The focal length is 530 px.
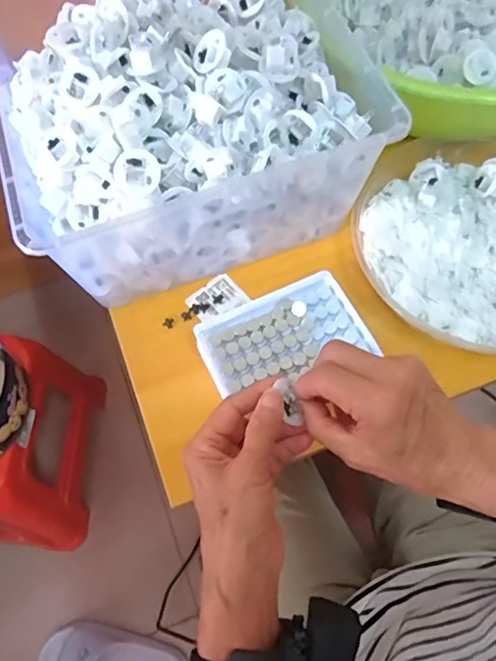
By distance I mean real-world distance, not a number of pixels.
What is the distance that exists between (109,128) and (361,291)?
0.850 feet

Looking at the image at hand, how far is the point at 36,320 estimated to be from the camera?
1.041 meters

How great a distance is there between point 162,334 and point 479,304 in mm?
285

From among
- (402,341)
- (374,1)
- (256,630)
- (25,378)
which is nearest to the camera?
(256,630)

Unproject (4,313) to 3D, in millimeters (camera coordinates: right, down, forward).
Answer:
(-475, -33, 1006)

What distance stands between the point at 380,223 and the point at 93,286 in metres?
0.267

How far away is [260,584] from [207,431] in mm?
95

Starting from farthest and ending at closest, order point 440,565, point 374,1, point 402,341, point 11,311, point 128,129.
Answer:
1. point 11,311
2. point 374,1
3. point 402,341
4. point 440,565
5. point 128,129

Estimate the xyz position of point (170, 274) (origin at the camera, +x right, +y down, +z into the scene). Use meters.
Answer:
(-0.071, -0.051, 0.477)

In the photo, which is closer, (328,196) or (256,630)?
(256,630)

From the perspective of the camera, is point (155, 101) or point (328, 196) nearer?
point (155, 101)

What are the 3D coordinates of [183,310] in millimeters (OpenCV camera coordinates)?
(-61, -18, 494)

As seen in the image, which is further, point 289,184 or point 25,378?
point 25,378

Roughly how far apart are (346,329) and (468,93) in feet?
0.738

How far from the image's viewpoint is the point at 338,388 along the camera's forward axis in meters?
0.307

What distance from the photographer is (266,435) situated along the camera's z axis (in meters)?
0.327

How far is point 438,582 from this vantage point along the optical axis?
411 millimetres

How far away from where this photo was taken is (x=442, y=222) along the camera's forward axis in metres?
0.500

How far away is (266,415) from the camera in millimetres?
333

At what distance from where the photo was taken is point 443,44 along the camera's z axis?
1.760 ft

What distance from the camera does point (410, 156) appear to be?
21.93 inches

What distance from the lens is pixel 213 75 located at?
411 millimetres

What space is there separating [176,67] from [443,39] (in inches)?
11.24
